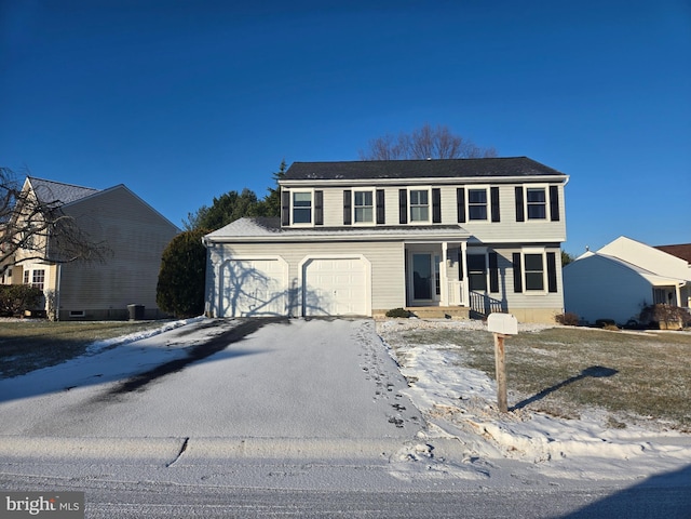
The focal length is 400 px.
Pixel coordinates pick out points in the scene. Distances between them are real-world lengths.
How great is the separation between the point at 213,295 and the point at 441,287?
29.4ft

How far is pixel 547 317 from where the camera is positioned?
16.1 m

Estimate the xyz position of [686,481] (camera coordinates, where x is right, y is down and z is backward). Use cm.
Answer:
(304, 198, -356)

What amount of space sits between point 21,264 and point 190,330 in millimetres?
14639

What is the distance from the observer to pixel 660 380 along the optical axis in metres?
6.75

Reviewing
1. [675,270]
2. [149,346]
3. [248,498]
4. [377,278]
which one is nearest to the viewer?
[248,498]

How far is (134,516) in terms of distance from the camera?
2.96 metres

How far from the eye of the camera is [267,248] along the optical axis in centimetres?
1566

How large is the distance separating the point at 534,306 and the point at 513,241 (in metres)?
2.76

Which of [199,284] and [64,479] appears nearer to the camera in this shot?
[64,479]

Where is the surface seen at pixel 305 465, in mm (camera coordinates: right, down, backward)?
(-391, 1987, -3855)

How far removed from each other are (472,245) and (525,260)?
2.24m

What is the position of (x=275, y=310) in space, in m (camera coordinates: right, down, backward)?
(-2.69, 1.98, -15.43)

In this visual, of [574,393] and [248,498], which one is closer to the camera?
[248,498]

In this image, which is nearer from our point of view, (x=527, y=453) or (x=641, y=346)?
(x=527, y=453)

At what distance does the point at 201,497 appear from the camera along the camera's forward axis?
3229 millimetres

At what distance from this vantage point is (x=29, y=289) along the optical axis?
60.2ft

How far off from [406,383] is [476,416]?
1572 mm

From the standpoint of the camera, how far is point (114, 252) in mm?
21641

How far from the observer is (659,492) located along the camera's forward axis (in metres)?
3.38

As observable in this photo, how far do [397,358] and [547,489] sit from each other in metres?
4.61

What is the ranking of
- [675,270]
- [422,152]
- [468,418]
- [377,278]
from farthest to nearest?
[422,152] > [675,270] > [377,278] > [468,418]

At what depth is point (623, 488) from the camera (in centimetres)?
347
